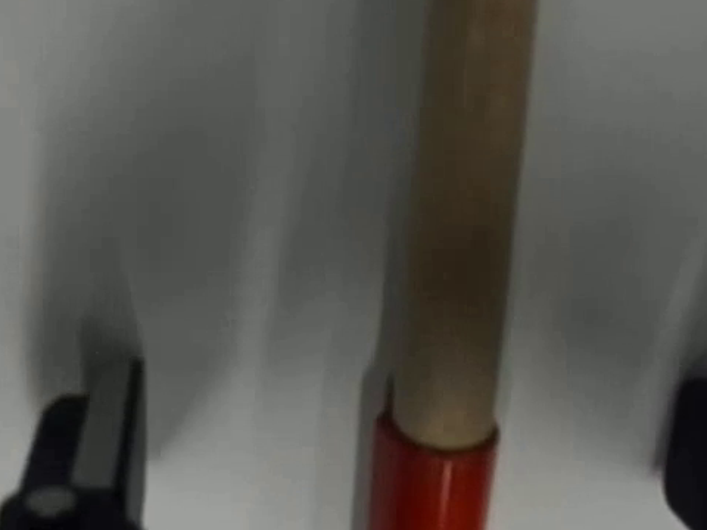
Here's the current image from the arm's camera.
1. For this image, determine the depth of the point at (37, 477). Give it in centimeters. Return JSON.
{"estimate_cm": 13}
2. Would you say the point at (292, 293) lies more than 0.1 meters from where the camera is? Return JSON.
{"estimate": true}
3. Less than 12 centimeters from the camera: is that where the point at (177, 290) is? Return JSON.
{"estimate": false}
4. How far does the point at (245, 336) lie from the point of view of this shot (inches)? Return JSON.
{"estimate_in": 6}
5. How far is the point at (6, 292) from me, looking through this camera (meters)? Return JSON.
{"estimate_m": 0.15}
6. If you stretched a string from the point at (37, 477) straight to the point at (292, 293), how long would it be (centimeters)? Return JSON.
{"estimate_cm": 5}
